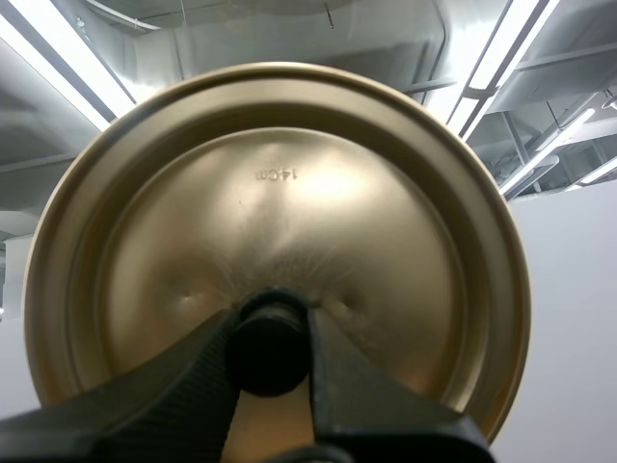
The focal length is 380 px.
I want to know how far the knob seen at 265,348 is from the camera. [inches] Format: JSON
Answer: {"estimate_in": 4.3}
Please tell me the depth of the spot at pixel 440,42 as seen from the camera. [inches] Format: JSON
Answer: {"estimate_in": 79.5}
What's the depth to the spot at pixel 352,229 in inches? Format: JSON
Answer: {"estimate_in": 6.1}
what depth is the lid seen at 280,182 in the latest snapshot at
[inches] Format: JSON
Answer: {"estimate_in": 6.1}
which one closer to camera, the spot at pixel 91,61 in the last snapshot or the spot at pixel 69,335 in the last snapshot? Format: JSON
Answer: {"estimate": "spot at pixel 69,335 in the last snapshot"}
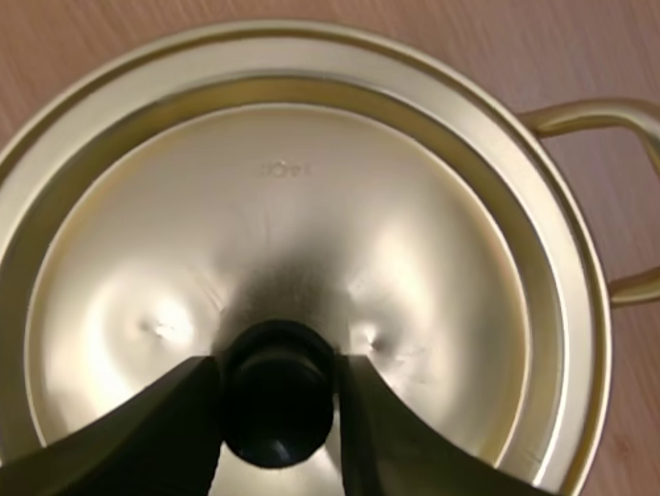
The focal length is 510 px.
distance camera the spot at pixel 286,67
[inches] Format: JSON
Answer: {"estimate_in": 4.9}
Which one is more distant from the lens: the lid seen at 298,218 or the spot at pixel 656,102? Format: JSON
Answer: {"estimate": "spot at pixel 656,102"}
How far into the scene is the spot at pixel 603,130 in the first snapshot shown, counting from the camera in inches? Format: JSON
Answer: {"estimate_in": 149.7}
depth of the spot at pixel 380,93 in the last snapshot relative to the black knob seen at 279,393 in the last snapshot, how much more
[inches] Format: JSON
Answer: {"estimate_in": 0.8}
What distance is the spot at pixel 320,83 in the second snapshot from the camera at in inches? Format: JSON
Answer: {"estimate_in": 5.0}
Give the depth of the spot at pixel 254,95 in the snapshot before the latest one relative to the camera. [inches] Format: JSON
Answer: {"estimate_in": 6.0}
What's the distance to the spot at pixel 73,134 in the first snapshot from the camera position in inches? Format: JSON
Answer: {"estimate_in": 79.6}
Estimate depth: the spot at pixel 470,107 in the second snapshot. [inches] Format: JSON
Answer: {"estimate_in": 5.0}
